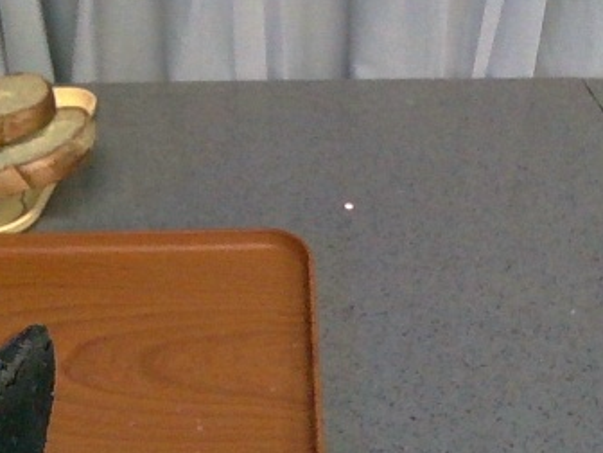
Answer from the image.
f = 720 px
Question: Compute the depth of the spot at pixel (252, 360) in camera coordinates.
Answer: 415 millimeters

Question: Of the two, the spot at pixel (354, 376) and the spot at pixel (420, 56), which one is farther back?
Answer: the spot at pixel (420, 56)

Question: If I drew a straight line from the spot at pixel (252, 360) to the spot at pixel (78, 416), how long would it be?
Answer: 99 millimeters

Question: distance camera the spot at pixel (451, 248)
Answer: 497 millimeters

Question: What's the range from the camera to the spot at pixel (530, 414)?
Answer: 386 millimeters

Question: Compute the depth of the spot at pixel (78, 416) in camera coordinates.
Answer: 382 millimeters

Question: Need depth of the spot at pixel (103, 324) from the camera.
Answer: 438 millimeters

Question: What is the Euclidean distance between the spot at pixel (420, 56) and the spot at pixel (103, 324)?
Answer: 412 millimeters

